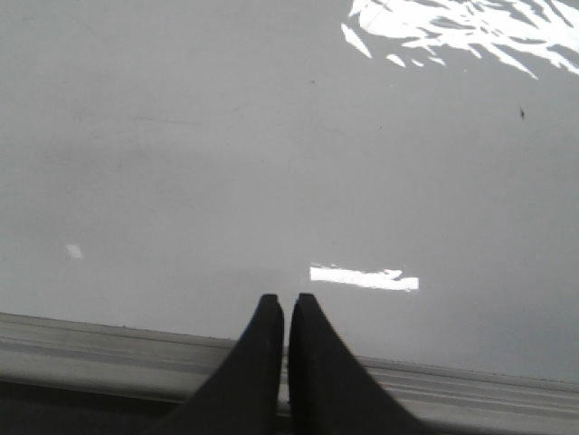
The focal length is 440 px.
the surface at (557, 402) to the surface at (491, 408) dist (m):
0.021
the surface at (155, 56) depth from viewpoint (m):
0.159
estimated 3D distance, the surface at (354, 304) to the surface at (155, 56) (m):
0.111
